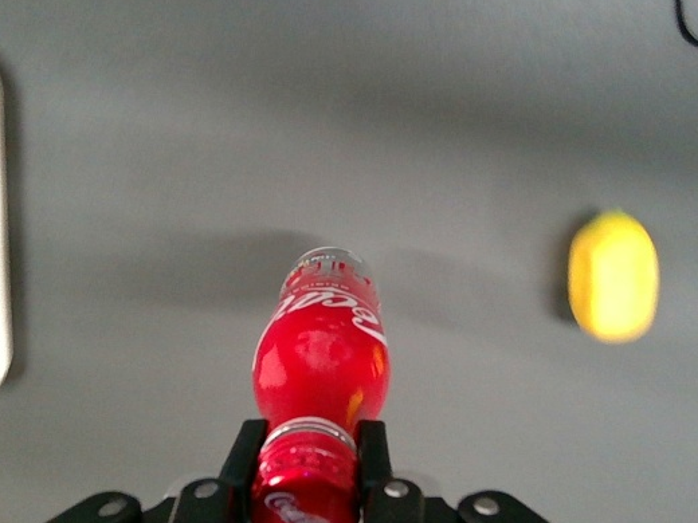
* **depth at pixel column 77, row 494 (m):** 0.43
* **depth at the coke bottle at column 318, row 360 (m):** 0.16
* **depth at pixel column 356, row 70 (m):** 0.34
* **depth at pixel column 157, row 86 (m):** 0.35
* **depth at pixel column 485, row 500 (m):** 0.10
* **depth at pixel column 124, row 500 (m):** 0.10
